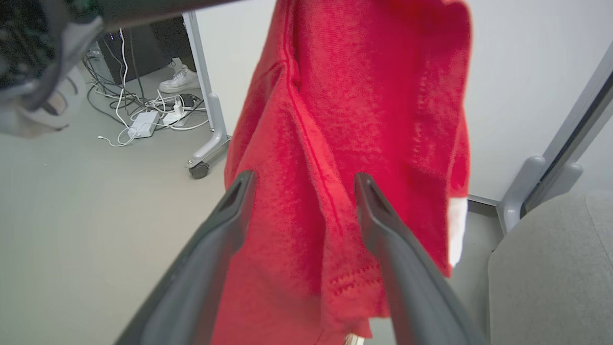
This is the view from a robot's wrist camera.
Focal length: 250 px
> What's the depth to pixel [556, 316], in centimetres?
27.3cm
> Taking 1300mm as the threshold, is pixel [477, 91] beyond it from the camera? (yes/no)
no
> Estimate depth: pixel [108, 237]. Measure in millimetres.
688mm
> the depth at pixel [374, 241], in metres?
0.083m
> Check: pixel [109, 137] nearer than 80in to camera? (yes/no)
yes
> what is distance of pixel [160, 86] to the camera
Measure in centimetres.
150.1cm
